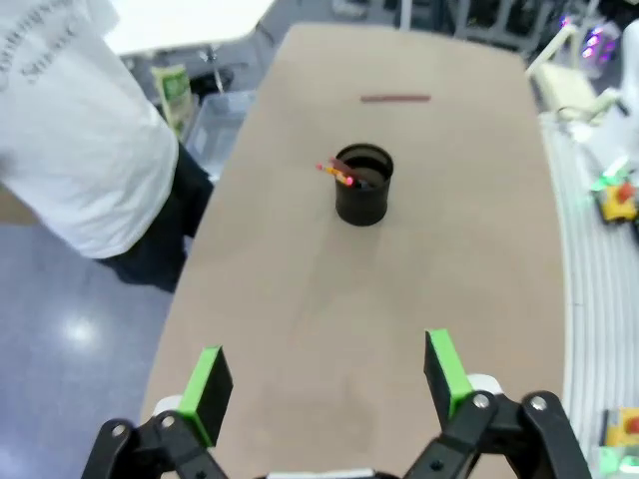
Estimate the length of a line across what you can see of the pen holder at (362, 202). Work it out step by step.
Actual size ~ 12.2 cm
Edges: (362, 226), (365, 144)
Size in pixels = sqrt((365 - 362)**2 + (226 - 144)**2) = 82 px
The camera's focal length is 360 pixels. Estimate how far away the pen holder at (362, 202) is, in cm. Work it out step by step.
Depth = focal length * actual size / size in pixels = 360 * 12.2 / 82 = 53.6 cm
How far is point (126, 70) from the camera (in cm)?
57.9
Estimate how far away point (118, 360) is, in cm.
142.9
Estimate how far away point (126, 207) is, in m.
0.655
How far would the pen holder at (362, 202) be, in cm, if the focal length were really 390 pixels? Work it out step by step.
Depth = focal length * actual size / size in pixels = 390 * 12.2 / 82 = 58.0 cm
